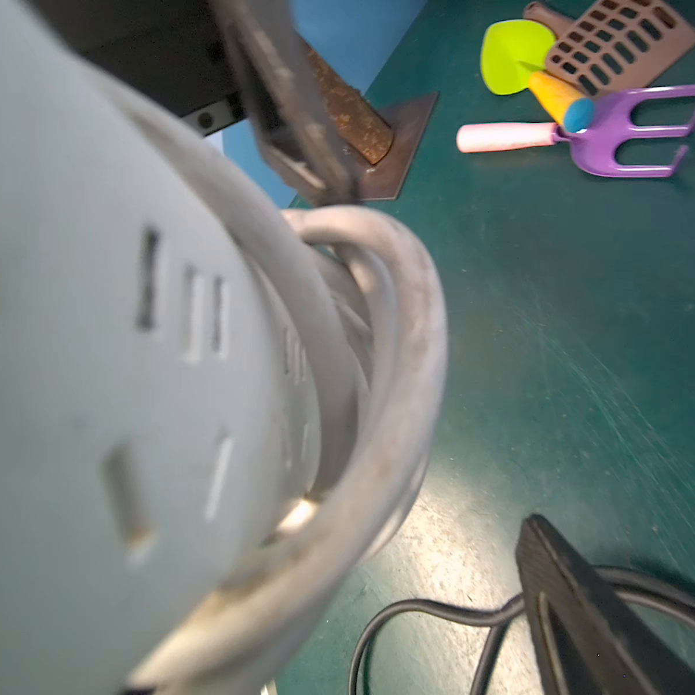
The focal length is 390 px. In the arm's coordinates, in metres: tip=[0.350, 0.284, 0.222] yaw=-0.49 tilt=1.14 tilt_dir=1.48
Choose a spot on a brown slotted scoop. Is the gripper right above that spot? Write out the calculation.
Brown slotted scoop: at (622, 44)
Spot straight below the gripper: (597, 564)
Error right in the picture ≈ 0.119 m
Error up in the picture ≈ 0.358 m
Picture right, in the arm's axes = (cos(yaw), sin(yaw)) = (cos(-0.49), sin(-0.49)) = (0.882, -0.471)
Picture up, in the arm's axes = (-sin(yaw), cos(yaw)) = (0.471, 0.882)
Move = error right * picture right + error up * picture up = 0.119 * (0.882, -0.471) + 0.358 * (0.471, 0.882) = (0.274, 0.260) m
New position = tip + move = (0.350, 0.284) + (0.274, 0.260) = (0.624, 0.544) m
Distance to move = sqrt(0.274^2 + 0.260^2) = 0.378 m
Lined up (within 0.02 m)? 0.378 >= 0.02, so no
